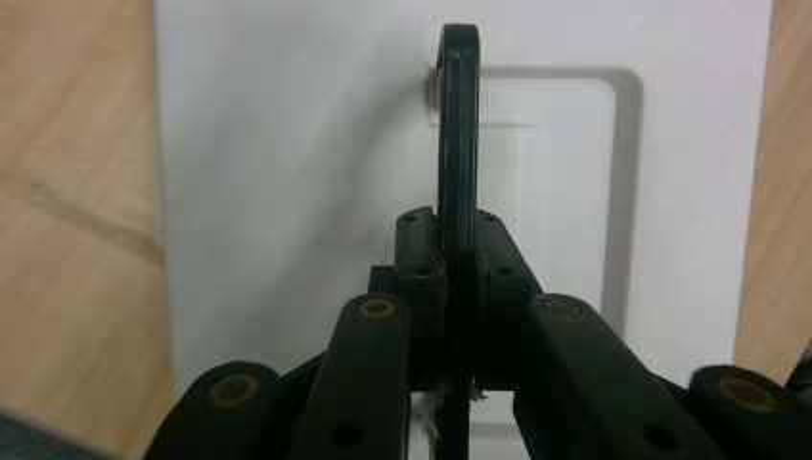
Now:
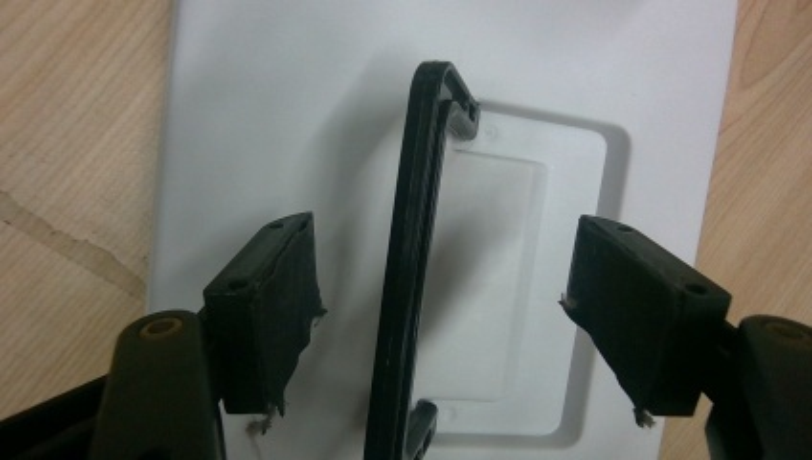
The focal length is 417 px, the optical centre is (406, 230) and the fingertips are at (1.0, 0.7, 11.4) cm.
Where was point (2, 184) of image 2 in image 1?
[48, 186]
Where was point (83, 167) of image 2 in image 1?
[116, 162]
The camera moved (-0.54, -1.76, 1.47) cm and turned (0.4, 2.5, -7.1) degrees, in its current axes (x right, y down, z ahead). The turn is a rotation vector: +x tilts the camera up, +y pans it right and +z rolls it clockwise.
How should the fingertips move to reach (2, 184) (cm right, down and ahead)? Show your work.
Match in image 1: (48, 186)
Lens distortion: small
Without the rotation = (48, 186) rotated by (-0.4, -2.5, 7.1) degrees = (24, 141)
Parallax in y = 141 - 184 = -43 px
Pixels from centre = 141 - 230 = -89 px
Depth = (focal length · move down - pixels from centre · move ahead) / parallax = (417 · (-1.76) - (-89) · 1.47) / (-43) = (-733.92 - (-130.83)) / (-43) = -603.09 / (-43) = 14.0 cm
Right of the camera = (x - centre x) · depth / focal length = (2 - 406) · 14.0 / 417 = -13.6 cm
Down from the camera = (y - centre y) · depth / focal length = (184 - 230) · 14.0 / 417 = -1.5 cm
Offset = (right, down, depth) - fingertips = (-13.6, -1.5, 14.0) - (1.0, 0.7, 11.4) = (-14.6, -2.2, 2.6) cm
Is that point where the fingertips would close? no
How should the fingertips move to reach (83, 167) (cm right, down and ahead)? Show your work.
Match in image 1: (116, 162)
Lens distortion: small
Without the rotation = (116, 162) rotated by (-0.4, -2.5, 7.1) degrees = (100, 125)
Parallax in y = 125 - 167 = -42 px
Pixels from centre = 125 - 230 = -105 px
Depth = (focal length · move down - pixels from centre · move ahead) / parallax = (417 · (-1.76) - (-105) · 1.47) / (-42) = (-733.92 - (-154.35)) / (-42) = -579.57 / (-42) = 13.8 cm
Right of the camera = (x - centre x) · depth / focal length = (83 - 406) · 13.8 / 417 = -10.7 cm
Down from the camera = (y - centre y) · depth / focal length = (167 - 230) · 13.8 / 417 = -2.1 cm
Offset = (right, down, depth) - fingertips = (-10.7, -2.1, 13.8) - (1.0, 0.7, 11.4) = (-11.7, -2.8, 2.4) cm
Is that point where the fingertips would close? no
